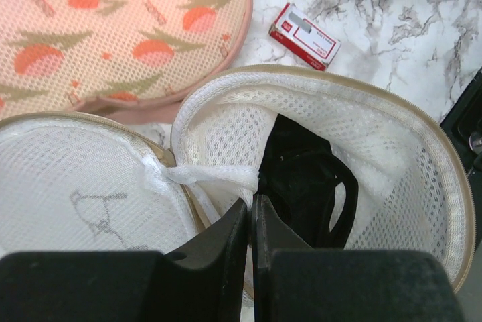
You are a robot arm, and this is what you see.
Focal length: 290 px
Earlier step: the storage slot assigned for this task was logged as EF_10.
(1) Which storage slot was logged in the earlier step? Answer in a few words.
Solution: Slot EF_10
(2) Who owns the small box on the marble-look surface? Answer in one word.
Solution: Unknown
(3) Could you tell me how long the small red-and-white box at [304, 45] is in the real world?
Solution: 71 millimetres
(4) To grasp the small red-and-white box at [304, 45], what opening width is needed?
Solution: 38 millimetres
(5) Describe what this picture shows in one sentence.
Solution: A black gripper is over an open white mesh bag with a black item inside, with a fruit-patterned item and a small red-and-white box on a marble-look surface nearby.
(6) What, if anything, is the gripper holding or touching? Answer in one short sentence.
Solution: The gripper's fingertips appear to be at the white fabric of the mesh bag.
